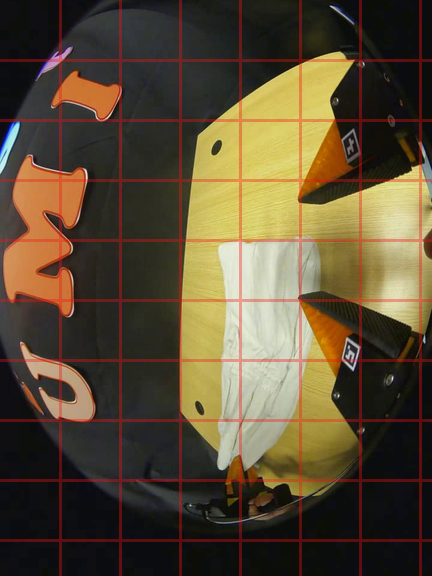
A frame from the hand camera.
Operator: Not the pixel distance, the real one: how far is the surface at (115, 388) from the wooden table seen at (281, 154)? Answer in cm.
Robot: 81.3
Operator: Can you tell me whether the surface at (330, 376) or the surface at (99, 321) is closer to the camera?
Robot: surface at (330, 376)
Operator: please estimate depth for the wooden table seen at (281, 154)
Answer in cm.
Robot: 30.0
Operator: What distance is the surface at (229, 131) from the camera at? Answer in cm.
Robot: 42.9
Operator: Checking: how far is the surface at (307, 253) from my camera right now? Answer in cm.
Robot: 26.7
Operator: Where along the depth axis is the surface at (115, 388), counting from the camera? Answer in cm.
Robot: 47.6
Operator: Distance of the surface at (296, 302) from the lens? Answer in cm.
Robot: 28.2
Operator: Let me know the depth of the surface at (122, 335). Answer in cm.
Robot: 48.5
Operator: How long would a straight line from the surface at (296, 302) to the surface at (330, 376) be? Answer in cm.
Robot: 14.4
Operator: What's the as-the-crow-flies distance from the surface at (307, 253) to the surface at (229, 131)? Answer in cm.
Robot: 45.4
